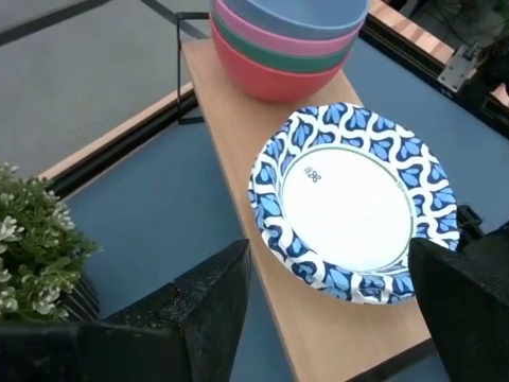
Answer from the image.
Q1. Looking at this wrist-camera photo, should the end effector go up or down to be pointed right at the light blue bowl near (270, 16)?
A1. Up.

Q2. What's the image-vertical offset of the pink bowl near (294, 47) from the gripper's line in the wrist camera?
A2. Up: 7.3 centimetres.

Q3. Is the gap between the fingertips and the top patterned bowl near (351, 194) smaller than 10 centimetres? True or false?
A3. False.

